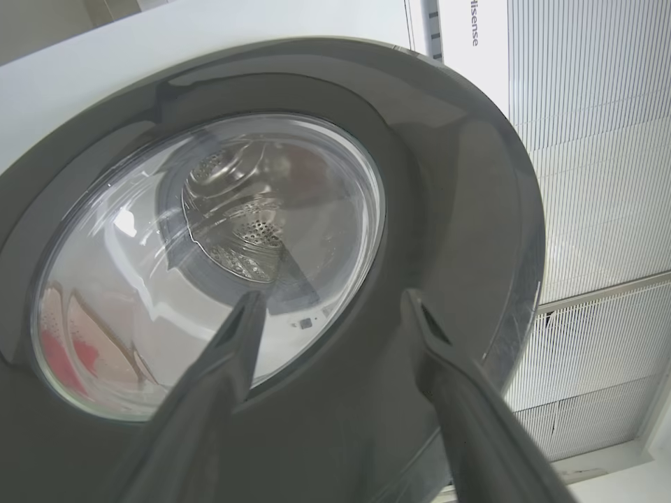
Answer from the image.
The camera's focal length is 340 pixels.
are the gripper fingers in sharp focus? no, they look blurry compared with the things behind them.
Is point (553, 416) more distant from the camera than 4m? (Y/N) N
For this image, determine the depth of point (658, 354). It's 2.02m away.
Which is the closer of the two, point (576, 466) or point (545, 135)? Point (545, 135), it seems.
What's the range from the camera to the point seen at (625, 286)? Somewhere near 1.79m.
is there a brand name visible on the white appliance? yes, it says hisense.
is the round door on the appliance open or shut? it looks shut.
